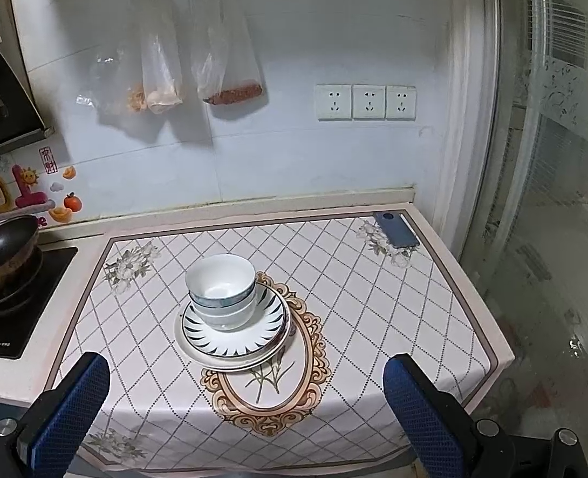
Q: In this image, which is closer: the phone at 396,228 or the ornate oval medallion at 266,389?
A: The ornate oval medallion.
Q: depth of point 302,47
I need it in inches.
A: 26.8 in.
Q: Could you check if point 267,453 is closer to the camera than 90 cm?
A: Yep.
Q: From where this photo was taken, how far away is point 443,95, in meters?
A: 0.776 m.
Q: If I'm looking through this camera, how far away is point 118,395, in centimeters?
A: 46.6 cm.
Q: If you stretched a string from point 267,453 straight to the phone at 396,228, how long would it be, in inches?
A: 24.0 in.
